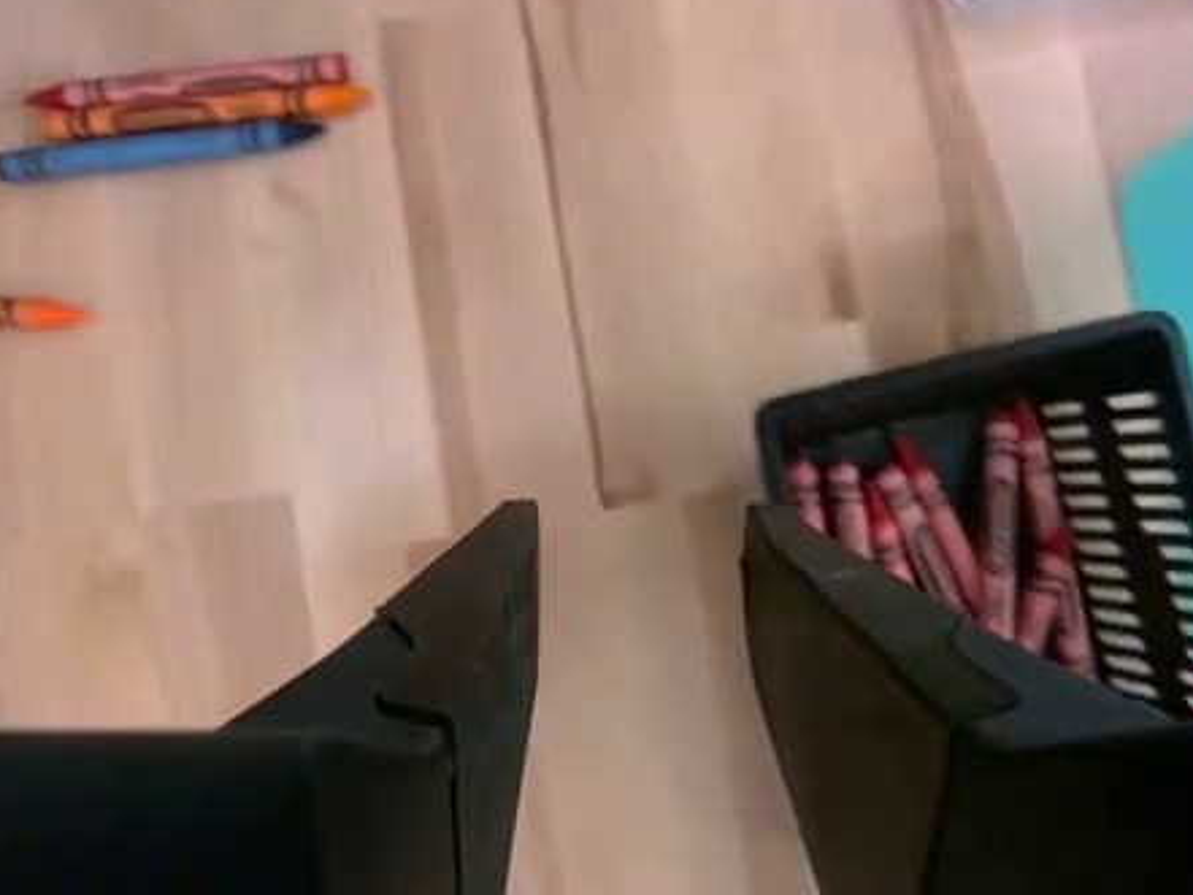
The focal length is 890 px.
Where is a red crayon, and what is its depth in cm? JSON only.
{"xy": [950, 534], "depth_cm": 25.3}
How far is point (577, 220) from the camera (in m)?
0.263
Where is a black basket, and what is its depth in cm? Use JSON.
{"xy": [1102, 371], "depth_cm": 23.5}
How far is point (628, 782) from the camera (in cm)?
25.2
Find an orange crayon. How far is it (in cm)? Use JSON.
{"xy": [307, 101], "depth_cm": 25.3}
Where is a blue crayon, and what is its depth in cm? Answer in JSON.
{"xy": [217, 141], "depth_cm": 25.1}
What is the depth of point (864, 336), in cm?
26.7
